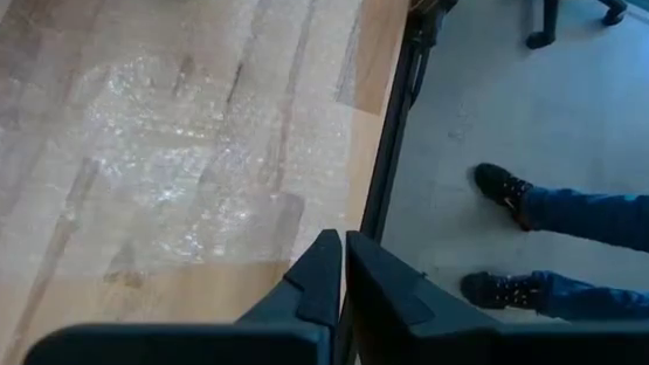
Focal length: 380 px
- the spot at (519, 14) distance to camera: 144 centimetres
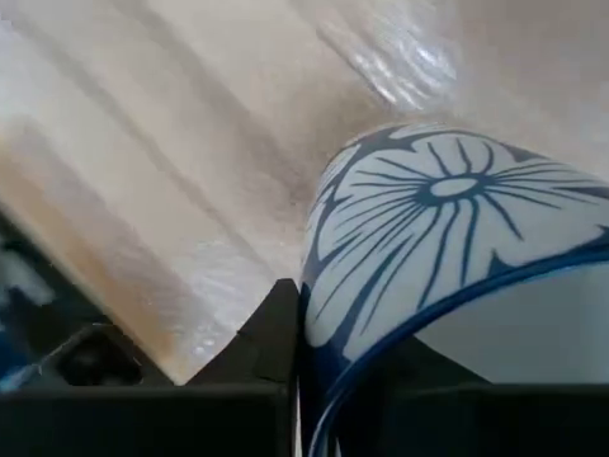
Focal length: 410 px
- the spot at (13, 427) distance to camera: 3 centimetres
